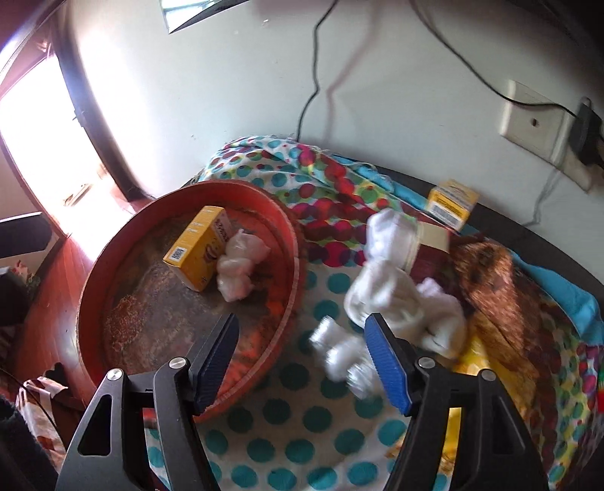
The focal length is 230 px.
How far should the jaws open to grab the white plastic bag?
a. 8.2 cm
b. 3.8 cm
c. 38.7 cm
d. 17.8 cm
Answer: b
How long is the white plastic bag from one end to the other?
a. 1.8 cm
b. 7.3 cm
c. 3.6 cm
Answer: b
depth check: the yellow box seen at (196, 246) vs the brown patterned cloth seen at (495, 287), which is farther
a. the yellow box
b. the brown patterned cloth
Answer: a
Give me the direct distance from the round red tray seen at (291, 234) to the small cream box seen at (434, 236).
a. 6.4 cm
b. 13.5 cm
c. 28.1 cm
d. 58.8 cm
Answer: b
